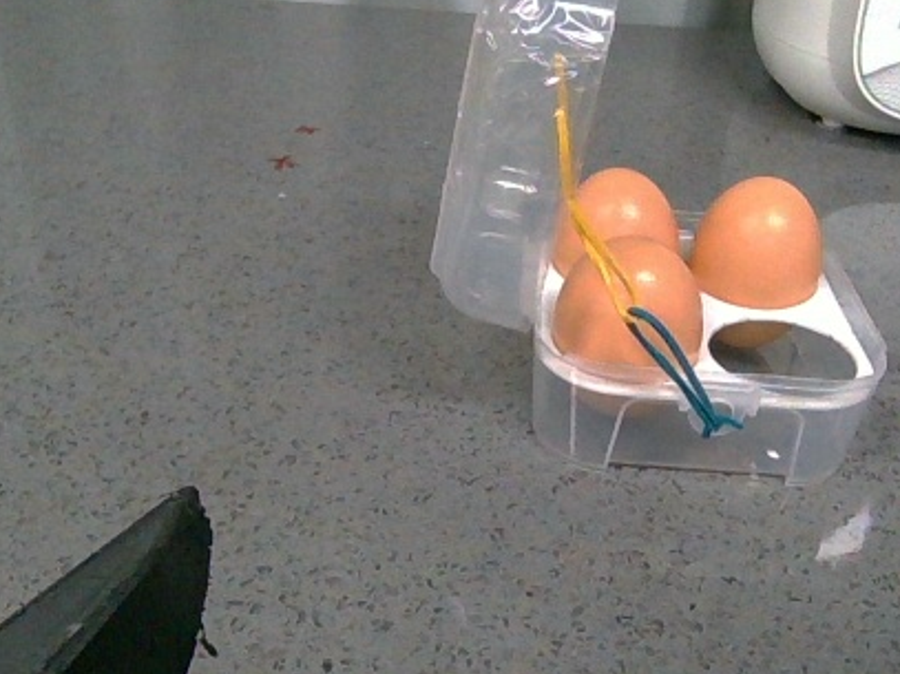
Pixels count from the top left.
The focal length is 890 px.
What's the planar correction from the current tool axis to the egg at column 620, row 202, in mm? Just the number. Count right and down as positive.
(32, 31)

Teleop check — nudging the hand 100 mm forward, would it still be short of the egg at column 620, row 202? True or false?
true

